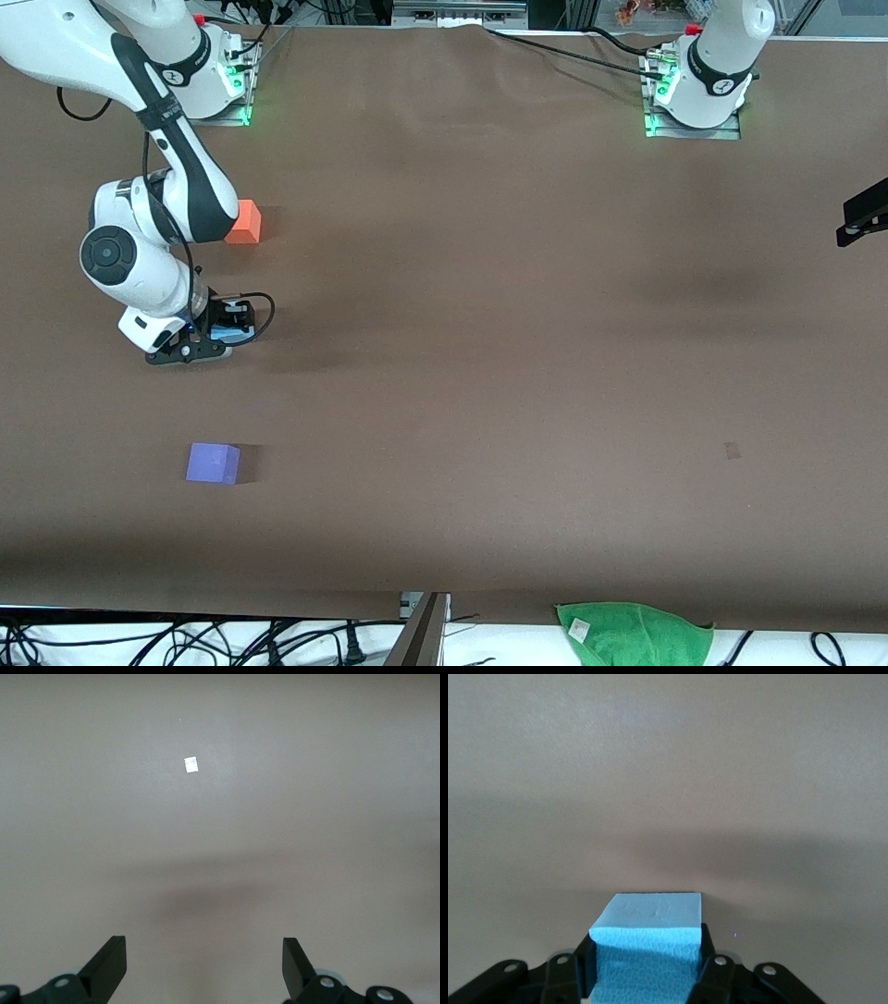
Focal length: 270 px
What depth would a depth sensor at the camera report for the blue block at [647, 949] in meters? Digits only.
0.127
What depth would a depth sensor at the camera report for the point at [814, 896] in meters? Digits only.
0.173
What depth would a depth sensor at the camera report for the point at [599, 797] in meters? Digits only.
0.172
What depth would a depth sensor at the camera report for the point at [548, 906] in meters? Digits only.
0.188
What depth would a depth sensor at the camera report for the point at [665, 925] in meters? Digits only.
0.130
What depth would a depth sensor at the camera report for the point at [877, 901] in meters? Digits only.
0.171
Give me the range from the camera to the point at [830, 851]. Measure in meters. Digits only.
0.167
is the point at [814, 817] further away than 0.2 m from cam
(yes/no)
No
